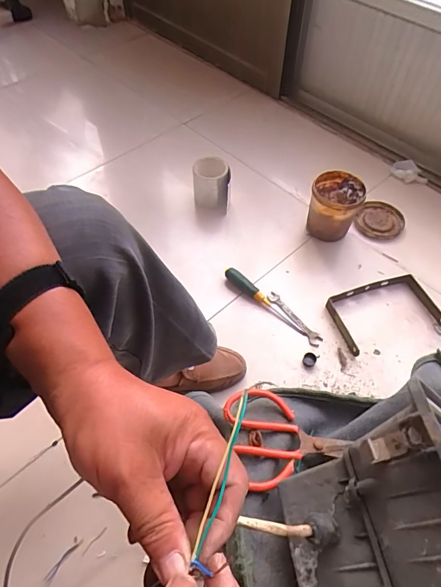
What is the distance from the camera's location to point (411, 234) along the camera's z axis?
0.97 metres

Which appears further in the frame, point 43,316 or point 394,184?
point 394,184

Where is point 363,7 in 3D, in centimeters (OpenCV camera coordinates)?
(38.9, -77.7, 105.5)

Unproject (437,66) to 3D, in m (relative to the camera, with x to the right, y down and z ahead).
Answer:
(0.501, -0.525, 0.900)

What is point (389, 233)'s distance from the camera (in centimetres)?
97.4

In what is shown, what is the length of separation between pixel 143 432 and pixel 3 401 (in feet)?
0.45

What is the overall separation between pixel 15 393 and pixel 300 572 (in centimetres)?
27.4

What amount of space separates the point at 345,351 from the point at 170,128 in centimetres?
97.4

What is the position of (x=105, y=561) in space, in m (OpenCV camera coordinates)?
(-0.182, 0.422, 0.613)

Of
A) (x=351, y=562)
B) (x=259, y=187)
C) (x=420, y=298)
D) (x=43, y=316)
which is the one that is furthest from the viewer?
(x=259, y=187)

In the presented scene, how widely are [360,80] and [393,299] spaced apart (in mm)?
713

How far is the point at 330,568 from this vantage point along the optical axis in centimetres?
31.4

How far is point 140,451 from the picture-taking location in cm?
21.6

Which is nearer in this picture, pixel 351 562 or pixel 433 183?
pixel 351 562

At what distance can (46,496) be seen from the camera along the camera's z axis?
687mm

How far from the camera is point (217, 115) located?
52.78 inches

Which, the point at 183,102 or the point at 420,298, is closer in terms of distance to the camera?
the point at 420,298

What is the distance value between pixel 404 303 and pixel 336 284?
5.93 inches

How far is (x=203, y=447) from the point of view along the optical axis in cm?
22.8

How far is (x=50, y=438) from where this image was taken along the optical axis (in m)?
0.72

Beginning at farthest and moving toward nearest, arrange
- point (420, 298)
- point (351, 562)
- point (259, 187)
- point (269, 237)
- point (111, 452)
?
point (259, 187) > point (269, 237) > point (420, 298) > point (351, 562) > point (111, 452)

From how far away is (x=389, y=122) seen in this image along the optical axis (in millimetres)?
1122

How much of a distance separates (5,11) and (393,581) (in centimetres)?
239.7
